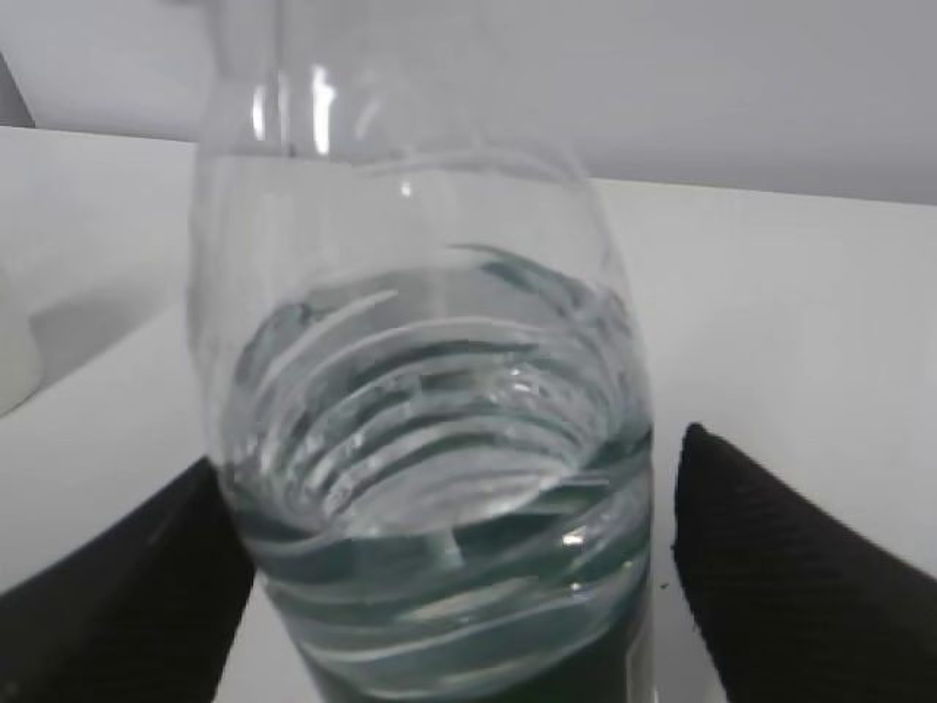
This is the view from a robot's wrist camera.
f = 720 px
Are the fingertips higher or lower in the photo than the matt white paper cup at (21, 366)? lower
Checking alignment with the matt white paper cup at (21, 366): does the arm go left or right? left
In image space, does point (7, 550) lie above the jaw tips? no
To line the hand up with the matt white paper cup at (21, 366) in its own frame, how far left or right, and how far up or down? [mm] 180 mm to the left, 66 mm down
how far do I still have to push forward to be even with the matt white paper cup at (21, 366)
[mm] 171 mm
